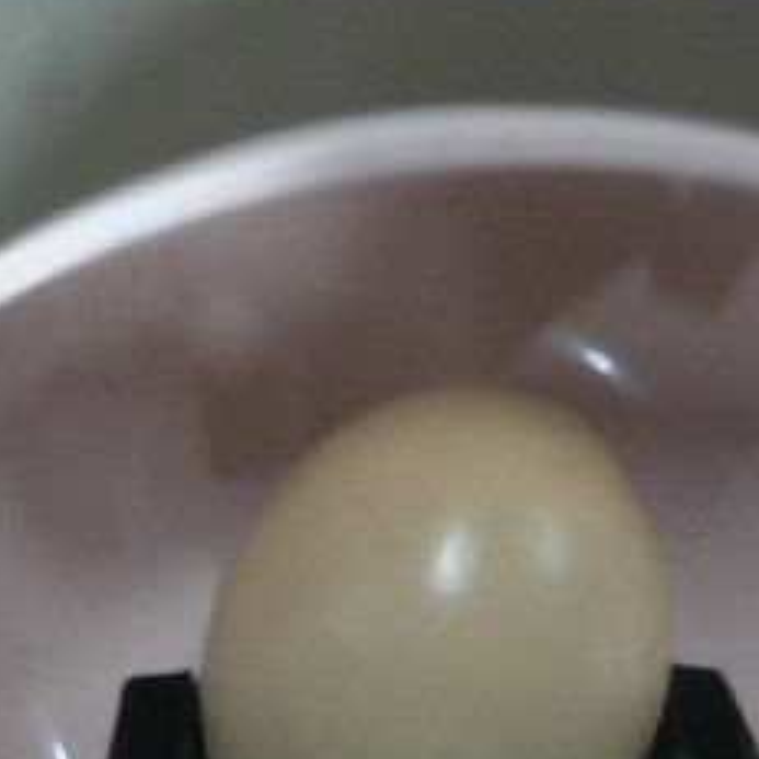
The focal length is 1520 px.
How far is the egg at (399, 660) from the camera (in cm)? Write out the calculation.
Actual size ≈ 4.4 cm
Opposite edges: (217, 600), (644, 742)
Size in the image = √((644 − 217)² + (742 − 600)²) = 450 px
Distance = focal length × actual size / size in the image = 1520 × 4.4 / 450 = 14.9 cm
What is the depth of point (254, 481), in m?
0.177
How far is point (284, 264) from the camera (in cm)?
16.5
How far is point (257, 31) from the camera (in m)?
0.168
